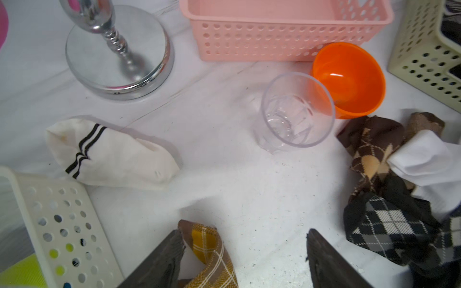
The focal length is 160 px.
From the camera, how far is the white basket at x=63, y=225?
Roughly 0.162 m.

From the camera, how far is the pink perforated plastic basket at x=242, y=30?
Roughly 0.218 m.

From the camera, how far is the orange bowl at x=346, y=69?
Roughly 0.261 m.

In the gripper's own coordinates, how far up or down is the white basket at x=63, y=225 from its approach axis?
Move the gripper 0.052 m down.

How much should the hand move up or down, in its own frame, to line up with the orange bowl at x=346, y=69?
Should be 0.071 m up.

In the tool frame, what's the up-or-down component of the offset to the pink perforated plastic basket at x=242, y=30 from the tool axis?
Jog 0.118 m up.

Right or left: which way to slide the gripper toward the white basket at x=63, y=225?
Left, I think.

